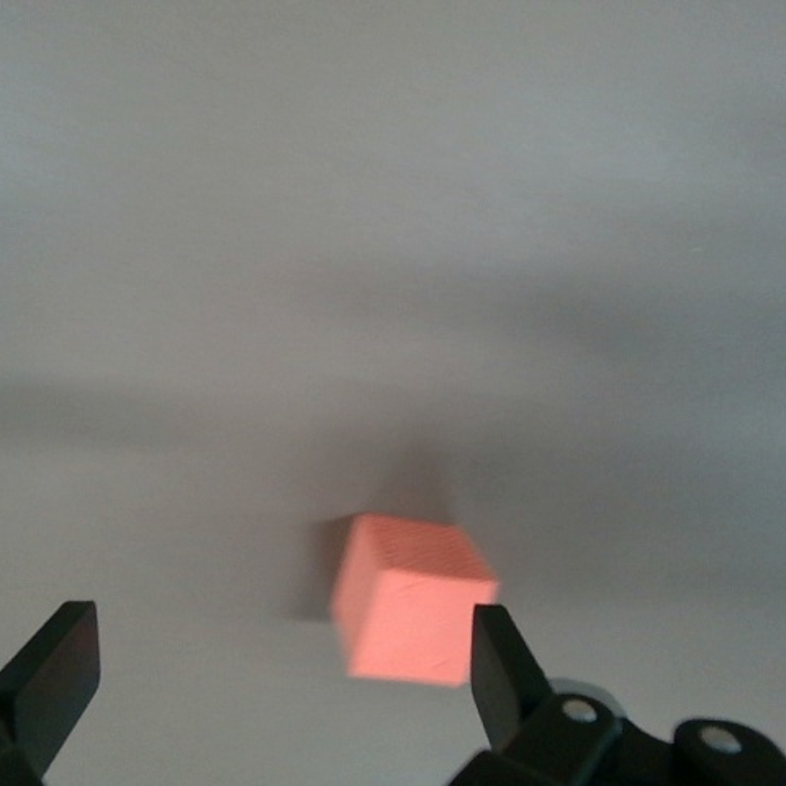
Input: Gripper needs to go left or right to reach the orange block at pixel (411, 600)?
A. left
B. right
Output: B
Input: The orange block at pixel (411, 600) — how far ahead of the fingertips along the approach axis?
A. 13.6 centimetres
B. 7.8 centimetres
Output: A
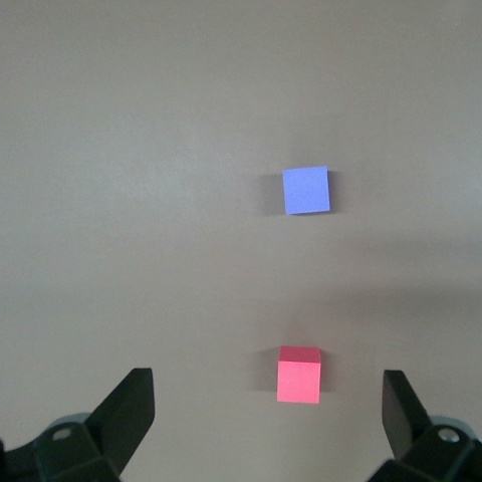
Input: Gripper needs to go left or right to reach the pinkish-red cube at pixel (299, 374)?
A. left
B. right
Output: B
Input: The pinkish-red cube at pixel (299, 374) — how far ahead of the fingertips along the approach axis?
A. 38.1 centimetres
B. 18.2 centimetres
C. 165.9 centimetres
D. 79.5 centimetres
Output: A
